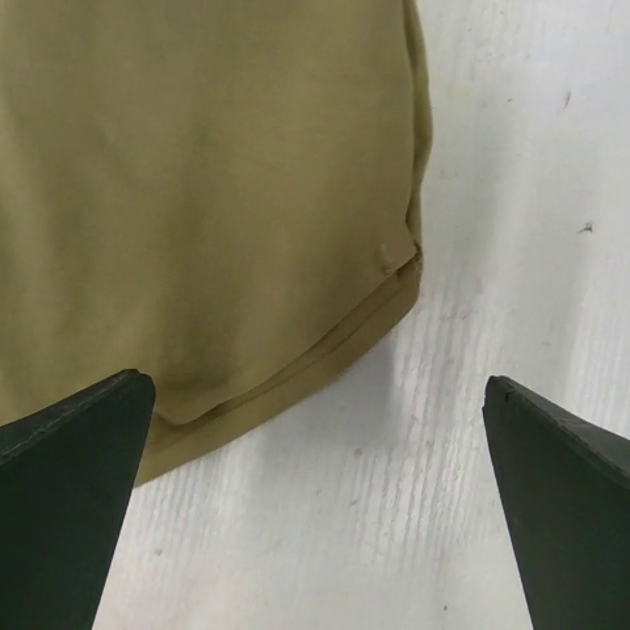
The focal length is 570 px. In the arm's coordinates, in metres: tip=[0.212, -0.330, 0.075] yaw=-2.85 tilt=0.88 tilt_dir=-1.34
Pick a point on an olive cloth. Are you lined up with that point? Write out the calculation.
Olive cloth: pixel (180, 242)
Where the gripper would land if it went straight down: (308, 366)
Offset right in the image ≈ -0.046 m
Offset up in the image ≈ 0.045 m
Image right, in the arm's axes = (cos(yaw), sin(yaw)) = (cos(-2.85), sin(-2.85)) = (-0.958, -0.287)
Image up, in the arm's axes = (-sin(yaw), cos(yaw)) = (0.287, -0.958)
Move = offset right · image right + offset up · image up = -0.046 · (-0.958, -0.287) + 0.045 · (0.287, -0.958) = (0.057, -0.030) m
Target = tip + move = (0.212, -0.330) + (0.057, -0.030) = (0.269, -0.360) m
Distance to move = √(0.057² + (-0.030)²) = 0.064 m
Lined up (within 0.02 m)? 0.064 ≥ 0.02, so no
